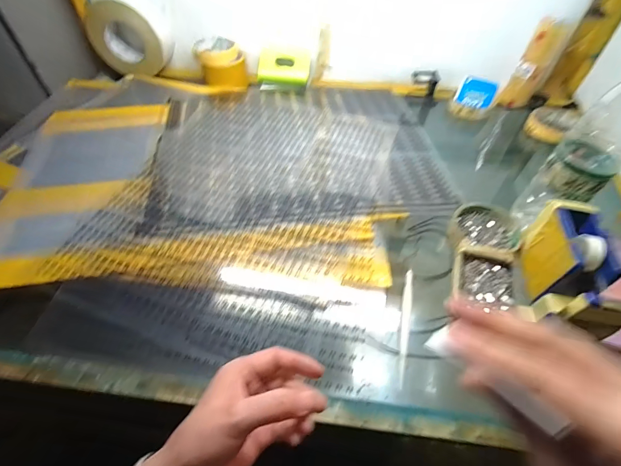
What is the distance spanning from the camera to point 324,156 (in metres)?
0.519

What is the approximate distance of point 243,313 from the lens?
347 mm

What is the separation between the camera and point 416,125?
598mm

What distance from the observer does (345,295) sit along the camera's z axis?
0.357m

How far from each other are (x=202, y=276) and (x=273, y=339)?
0.111 m

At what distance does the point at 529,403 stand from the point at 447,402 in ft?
0.583

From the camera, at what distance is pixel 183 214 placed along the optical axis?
1.430 ft

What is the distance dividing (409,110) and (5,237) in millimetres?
663

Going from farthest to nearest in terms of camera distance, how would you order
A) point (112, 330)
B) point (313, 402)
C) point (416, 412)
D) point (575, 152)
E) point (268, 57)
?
point (268, 57) → point (575, 152) → point (112, 330) → point (416, 412) → point (313, 402)

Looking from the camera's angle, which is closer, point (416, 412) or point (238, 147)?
point (416, 412)

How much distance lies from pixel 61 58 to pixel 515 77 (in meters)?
1.095

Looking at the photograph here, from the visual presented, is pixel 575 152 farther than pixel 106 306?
Yes

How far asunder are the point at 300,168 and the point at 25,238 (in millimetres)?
366

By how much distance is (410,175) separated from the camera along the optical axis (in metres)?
0.503

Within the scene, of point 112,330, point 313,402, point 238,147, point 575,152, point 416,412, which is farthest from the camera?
point 238,147

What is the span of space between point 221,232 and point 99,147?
289 millimetres

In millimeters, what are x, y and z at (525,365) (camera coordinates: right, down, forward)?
(101, 62, 153)

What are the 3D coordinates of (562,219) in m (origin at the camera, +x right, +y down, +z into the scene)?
(0.268, -0.014, 0.348)

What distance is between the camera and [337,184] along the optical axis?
476 mm

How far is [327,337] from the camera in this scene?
1.086 ft

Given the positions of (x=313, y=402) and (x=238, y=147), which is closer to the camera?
(x=313, y=402)

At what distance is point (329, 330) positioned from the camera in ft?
1.099

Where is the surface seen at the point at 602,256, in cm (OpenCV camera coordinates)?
(28.5, 2.3, 31.9)
